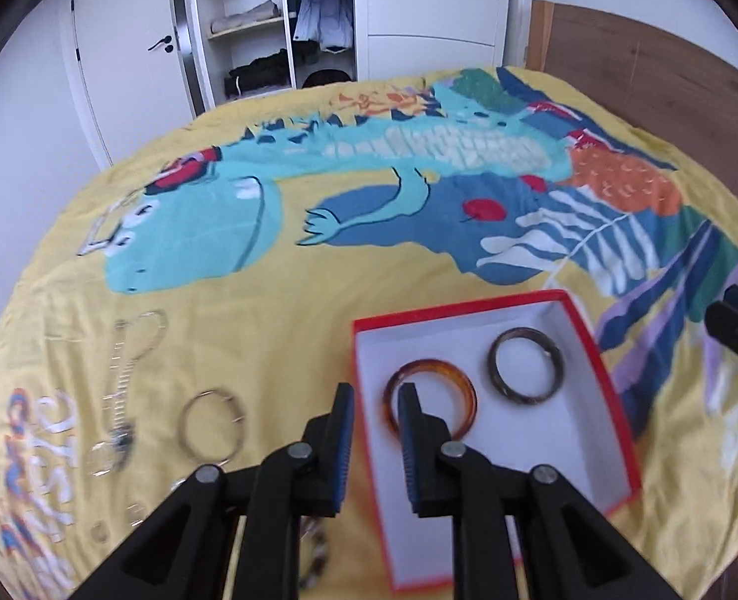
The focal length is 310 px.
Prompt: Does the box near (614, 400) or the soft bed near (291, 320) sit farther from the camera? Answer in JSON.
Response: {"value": "soft bed"}

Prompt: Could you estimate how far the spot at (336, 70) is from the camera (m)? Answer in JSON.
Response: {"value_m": 1.408}

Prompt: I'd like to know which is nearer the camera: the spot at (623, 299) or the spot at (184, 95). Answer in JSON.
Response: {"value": "spot at (623, 299)"}

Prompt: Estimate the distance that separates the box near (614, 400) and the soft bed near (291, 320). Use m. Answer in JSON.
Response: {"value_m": 0.300}

